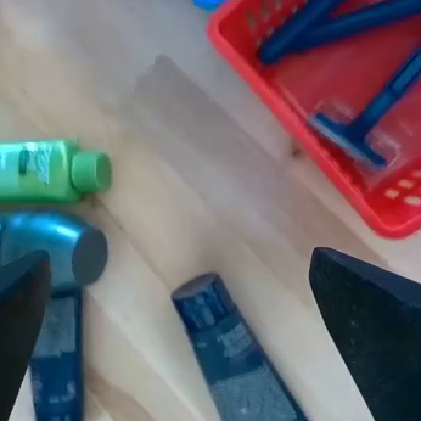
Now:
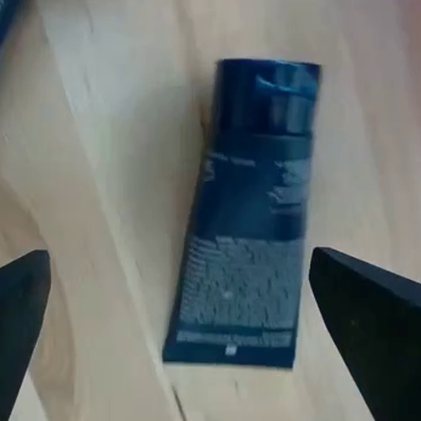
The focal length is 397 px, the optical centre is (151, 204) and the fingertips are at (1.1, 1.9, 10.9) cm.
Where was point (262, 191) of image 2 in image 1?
[220, 355]
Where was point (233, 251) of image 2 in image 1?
[228, 386]
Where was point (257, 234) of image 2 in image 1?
[234, 374]
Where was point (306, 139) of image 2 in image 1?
[227, 318]
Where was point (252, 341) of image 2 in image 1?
out of view
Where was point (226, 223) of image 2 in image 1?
[216, 374]
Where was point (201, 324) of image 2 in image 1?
out of view
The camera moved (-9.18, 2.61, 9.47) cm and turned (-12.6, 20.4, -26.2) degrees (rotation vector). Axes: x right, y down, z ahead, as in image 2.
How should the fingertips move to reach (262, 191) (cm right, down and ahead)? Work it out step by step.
Same point in image 1: (220, 355)
Lens distortion: small
Corrected for the turn = (220, 355) rotated by (12.6, -20.4, 26.2) degrees = (29, 249)
Disparity in x = 29 - 262 = -233 px
Pixels from centre = 29 - 151 = -122 px
Depth = (focal length * move right - pixels from centre * move ahead) / disparity = (397 * (-9.18) - (-122) * 9.47) / (-233) = (-3644.46 - (-1155.34)) / (-233) = -2489.12 / (-233) = 10.7 cm
Right of the camera = (x - centre x) * depth / focal length = (262 - 151) * 10.7 / 397 = 3.0 cm
Down from the camera = (y - centre y) * depth / focal length = (191 - 204) * 10.7 / 397 = -0.4 cm
From the fingertips = (right, down, depth) - fingertips = (3.0, -0.4, 10.7) - (1.1, 1.9, 10.9) = (1.9, -2.3, -0.2) cm
Is that point where the fingertips would close? no
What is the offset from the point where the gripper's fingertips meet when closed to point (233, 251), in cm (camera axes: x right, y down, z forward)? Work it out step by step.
Same point in image 1: (228, 386)
Lens distortion: small
Corrected for the turn = (228, 386) rotated by (12.6, -20.4, 26.2) degrees = (24, 277)
Disparity in x = 24 - 233 = -209 px
Pixels from centre = 24 - 151 = -127 px
Depth = (focal length * move right - pixels from centre * move ahead) / disparity = (397 * (-9.18) - (-127) * 9.47) / (-209) = (-3644.46 - (-1202.69)) / (-209) = -2441.77 / (-209) = 11.7 cm
Right of the camera = (x - centre x) * depth / focal length = (233 - 151) * 11.7 / 397 = 2.4 cm
Down from the camera = (y - centre y) * depth / focal length = (251 - 204) * 11.7 / 397 = 1.4 cm
From the fingertips = (right, down, depth) - fingertips = (2.4, 1.4, 11.7) - (1.1, 1.9, 10.9) = (1.3, -0.5, 0.8) cm
Is that point where the fingertips would close? maybe
